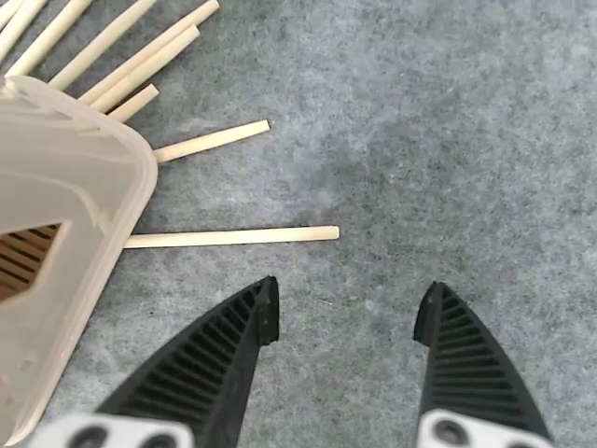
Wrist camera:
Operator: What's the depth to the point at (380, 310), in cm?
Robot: 17.2 cm, roughly.
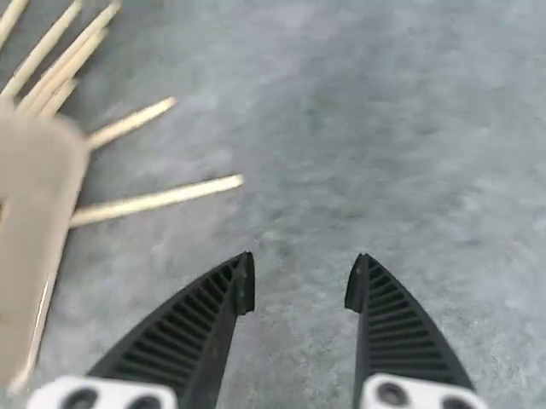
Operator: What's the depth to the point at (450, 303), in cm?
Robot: 19.3 cm, roughly.
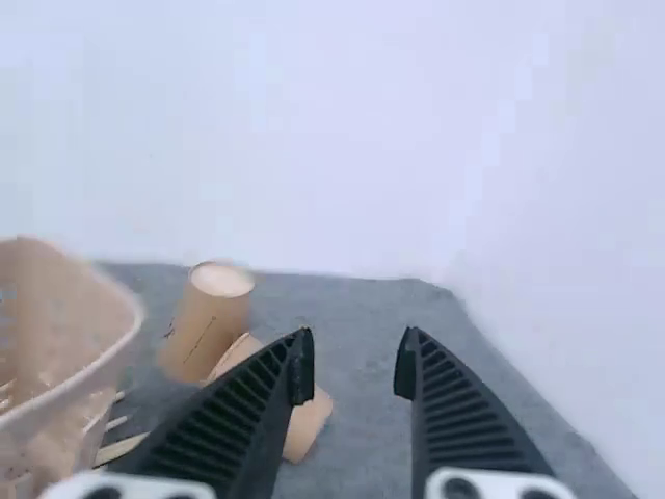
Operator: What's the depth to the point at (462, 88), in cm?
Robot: 63.0 cm, roughly.
